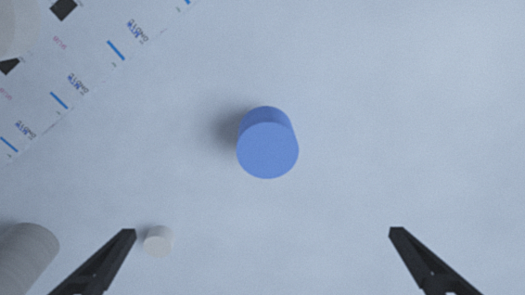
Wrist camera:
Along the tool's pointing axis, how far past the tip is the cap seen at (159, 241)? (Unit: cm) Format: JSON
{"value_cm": 9.3}
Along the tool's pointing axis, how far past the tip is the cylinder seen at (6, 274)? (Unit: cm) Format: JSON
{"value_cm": 5.7}
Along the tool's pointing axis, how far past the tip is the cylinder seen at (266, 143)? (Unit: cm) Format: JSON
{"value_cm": 7.0}
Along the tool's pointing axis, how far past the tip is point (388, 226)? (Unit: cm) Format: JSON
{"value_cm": 11.1}
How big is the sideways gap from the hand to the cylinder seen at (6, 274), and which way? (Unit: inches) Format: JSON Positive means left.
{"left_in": 7.0}
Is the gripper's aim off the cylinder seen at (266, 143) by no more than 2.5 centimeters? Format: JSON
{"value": true}
